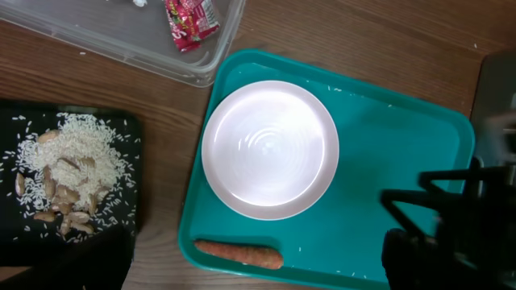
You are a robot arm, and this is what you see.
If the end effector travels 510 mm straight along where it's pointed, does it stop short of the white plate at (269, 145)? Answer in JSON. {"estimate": false}
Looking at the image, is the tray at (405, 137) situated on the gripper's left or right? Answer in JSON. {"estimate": "right"}
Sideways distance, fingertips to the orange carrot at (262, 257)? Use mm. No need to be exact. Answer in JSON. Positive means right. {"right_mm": 5}
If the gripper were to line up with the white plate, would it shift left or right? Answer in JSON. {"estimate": "right"}
